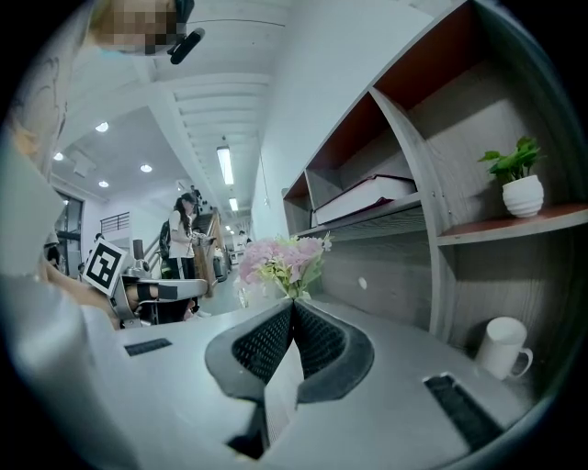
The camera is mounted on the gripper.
Could you estimate how far point 351,285 is from the camera? A rough figure will do. Reply in plain English. Point 351,285 sits about 0.5 m away.
Could you estimate how far point 203,188 is from the camera? A rough figure will do. Reply in plain English. Point 203,188 sits about 2.7 m away.
Could you estimate how far point 390,243 is from the camera? A rough figure will do. Reply in plain English. Point 390,243 sits about 0.3 m away.
Could you estimate how far point 189,162 is from the camera? A rough figure will do. Reply in plain English. Point 189,162 sits about 1.9 m away.
Could you estimate how far point 277,175 is from the camera? A rough figure will do. Reply in plain English. Point 277,175 sits about 1.2 m away.
Could you estimate how far point 278,242 is from the camera? A rough figure will do. Reply in plain English. Point 278,242 sits about 0.2 m away.
Give me the depth of point 178,139. A rough figure will do. Reply in plain English. Somewhere near 1.3 m.
